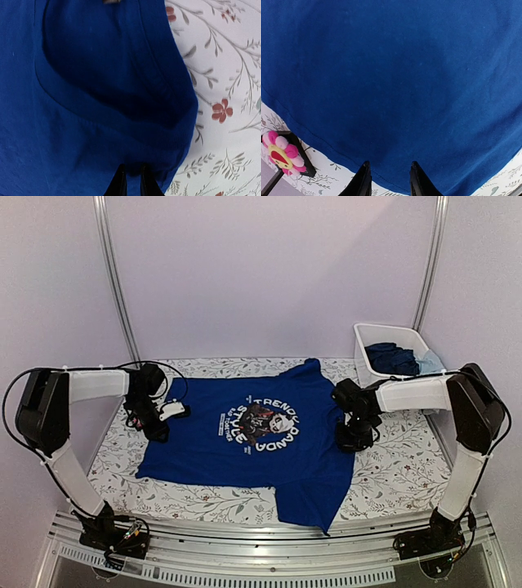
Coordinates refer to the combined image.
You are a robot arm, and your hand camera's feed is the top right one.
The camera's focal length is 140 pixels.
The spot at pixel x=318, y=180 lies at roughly 160 millimeters from the camera.
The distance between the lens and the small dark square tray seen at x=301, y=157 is 136 millimeters.
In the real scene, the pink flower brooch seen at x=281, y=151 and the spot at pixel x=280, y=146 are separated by 7 millimeters, point to point.
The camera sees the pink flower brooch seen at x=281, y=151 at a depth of 117 millimeters.
